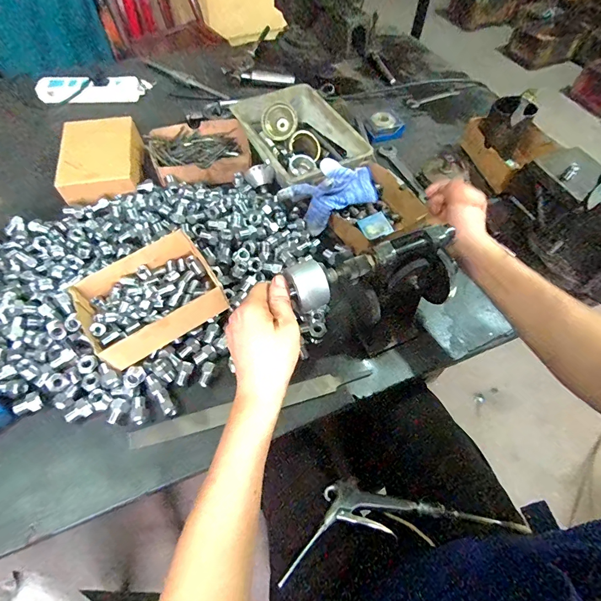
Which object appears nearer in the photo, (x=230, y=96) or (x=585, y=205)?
(x=585, y=205)

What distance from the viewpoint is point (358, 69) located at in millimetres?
890

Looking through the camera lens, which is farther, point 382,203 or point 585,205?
point 382,203

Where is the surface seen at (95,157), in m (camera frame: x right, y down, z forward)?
(-0.340, -0.238, 0.611)

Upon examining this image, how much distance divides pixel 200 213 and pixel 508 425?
1.038m

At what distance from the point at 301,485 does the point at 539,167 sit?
603 millimetres

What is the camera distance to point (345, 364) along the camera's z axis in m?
0.492

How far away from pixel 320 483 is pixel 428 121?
0.776 metres

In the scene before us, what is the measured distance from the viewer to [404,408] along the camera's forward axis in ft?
1.953

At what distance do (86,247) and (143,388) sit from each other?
26.5 centimetres

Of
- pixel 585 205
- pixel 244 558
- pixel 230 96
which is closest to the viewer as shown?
pixel 244 558

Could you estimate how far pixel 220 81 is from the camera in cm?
85.8

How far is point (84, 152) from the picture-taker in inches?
24.11

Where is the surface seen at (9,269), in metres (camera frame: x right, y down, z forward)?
(-0.428, -0.046, 0.542)

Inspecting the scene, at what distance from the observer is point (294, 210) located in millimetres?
631

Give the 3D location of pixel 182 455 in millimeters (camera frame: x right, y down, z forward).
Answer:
(-136, 179, 427)

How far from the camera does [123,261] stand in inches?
19.08

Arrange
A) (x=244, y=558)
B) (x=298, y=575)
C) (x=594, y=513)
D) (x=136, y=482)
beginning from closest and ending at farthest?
(x=244, y=558) < (x=136, y=482) < (x=298, y=575) < (x=594, y=513)

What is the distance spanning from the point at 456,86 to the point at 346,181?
1.849 feet

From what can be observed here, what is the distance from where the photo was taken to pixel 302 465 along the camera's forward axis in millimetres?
564

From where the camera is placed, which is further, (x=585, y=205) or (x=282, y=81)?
(x=282, y=81)

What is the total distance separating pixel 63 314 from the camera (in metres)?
0.490

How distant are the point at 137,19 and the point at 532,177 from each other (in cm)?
187.1
